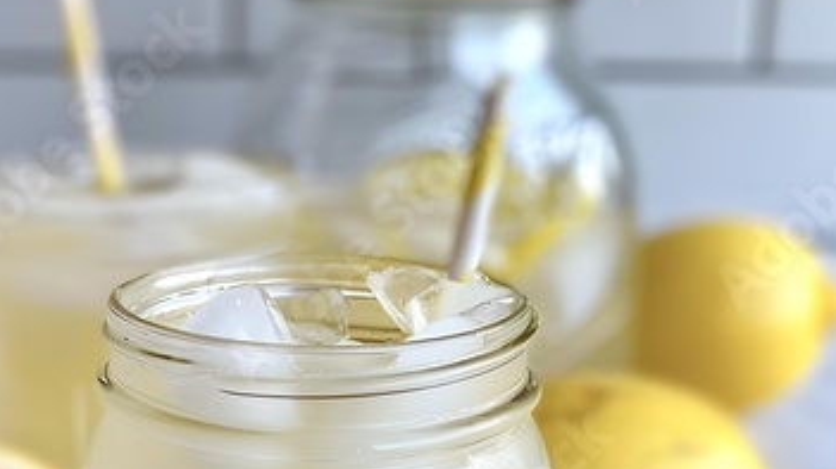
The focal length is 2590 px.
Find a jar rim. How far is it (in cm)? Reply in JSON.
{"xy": [306, 358], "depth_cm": 45.8}
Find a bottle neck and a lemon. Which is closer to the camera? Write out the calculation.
Bottle neck: pixel (441, 22), depth ≈ 71.3 cm
Lemon: pixel (637, 439), depth ≈ 57.6 cm
Compare the depths: 57.6 < 71.3
Answer: lemon
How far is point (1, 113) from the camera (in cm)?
90.0
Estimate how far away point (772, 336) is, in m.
0.722
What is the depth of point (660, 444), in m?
0.578
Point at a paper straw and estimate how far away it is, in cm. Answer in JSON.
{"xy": [86, 60], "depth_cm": 66.9}
